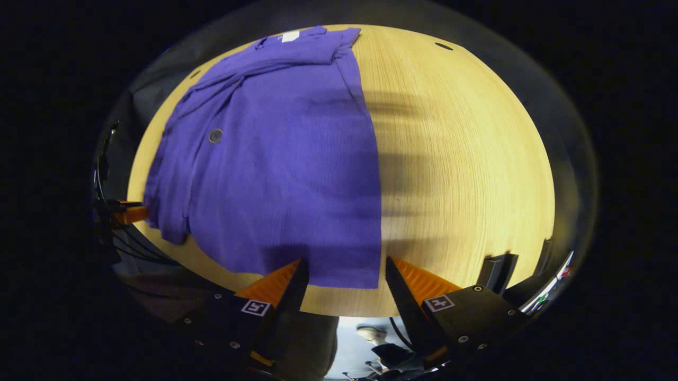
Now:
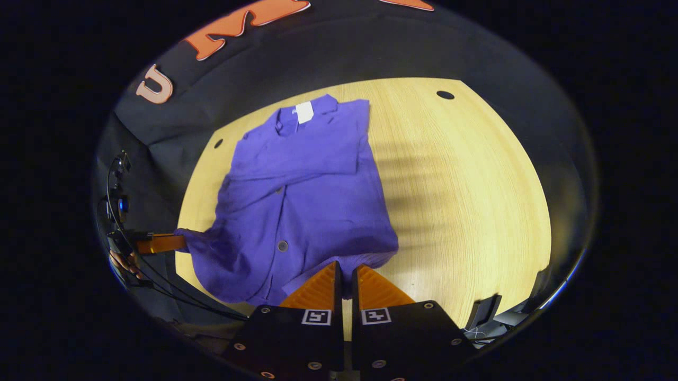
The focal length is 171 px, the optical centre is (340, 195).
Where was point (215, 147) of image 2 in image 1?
[190, 78]
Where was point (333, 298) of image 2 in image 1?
on the gripper
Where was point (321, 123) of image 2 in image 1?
[304, 39]
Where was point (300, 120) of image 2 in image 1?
[283, 41]
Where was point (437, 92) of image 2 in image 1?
[435, 43]
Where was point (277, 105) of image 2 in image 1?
[265, 37]
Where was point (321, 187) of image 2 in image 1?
[283, 73]
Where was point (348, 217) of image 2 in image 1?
[307, 94]
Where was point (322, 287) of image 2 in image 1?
on the gripper
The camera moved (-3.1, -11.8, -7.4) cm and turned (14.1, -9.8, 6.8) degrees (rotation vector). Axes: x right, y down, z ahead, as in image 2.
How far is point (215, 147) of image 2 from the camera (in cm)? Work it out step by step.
Same point in image 1: (190, 78)
Lens distortion: too large to triangulate
Depth ≈ 53.9 cm
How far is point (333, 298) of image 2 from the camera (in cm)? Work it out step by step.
Same point in image 1: it moves with the camera, so can't triangulate
Depth ≈ 8.7 cm
